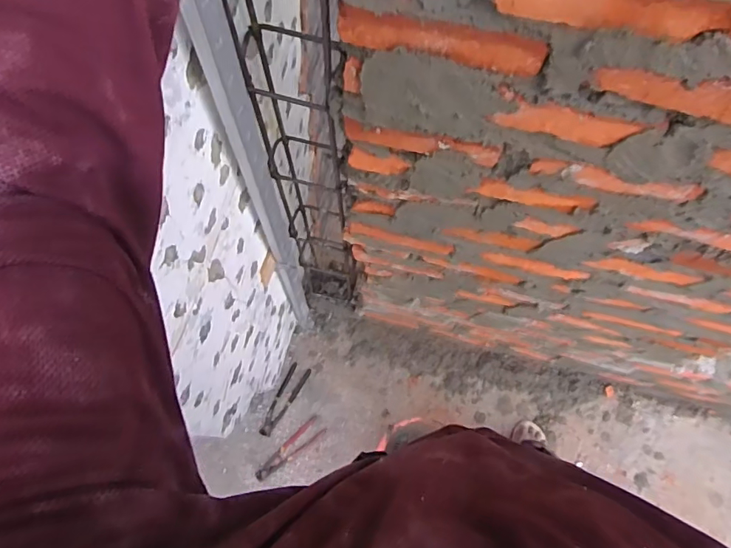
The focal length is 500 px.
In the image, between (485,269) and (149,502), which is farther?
(485,269)

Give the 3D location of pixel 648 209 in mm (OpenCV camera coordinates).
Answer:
(346, -79, 606)

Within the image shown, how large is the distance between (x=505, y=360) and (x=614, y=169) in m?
0.982

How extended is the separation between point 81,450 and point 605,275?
31.76 inches

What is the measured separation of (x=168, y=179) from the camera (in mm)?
535

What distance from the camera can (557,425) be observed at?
142.5 centimetres

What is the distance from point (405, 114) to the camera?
0.550 meters

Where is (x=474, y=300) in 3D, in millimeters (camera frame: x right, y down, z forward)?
(236, 58, 1075)

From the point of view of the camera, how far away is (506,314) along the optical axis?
1.086 m

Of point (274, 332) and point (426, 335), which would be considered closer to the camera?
point (274, 332)

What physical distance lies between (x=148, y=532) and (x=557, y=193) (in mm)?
570

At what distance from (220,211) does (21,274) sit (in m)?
0.514

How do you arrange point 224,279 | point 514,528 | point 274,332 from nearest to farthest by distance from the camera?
point 514,528 < point 224,279 < point 274,332

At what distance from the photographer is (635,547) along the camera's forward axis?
0.789 feet

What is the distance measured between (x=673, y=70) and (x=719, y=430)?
1.390 metres

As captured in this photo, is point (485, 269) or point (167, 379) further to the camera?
point (485, 269)

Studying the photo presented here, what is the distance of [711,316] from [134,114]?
94.7 cm

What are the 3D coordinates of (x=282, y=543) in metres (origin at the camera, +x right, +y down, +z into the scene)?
(-0.039, 0.125, 0.230)

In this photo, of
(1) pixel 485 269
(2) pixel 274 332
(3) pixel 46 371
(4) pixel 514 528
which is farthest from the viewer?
(2) pixel 274 332

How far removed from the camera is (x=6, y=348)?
19.1 cm

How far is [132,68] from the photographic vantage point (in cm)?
22.8

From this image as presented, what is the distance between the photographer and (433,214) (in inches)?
29.68

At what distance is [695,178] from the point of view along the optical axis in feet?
1.796
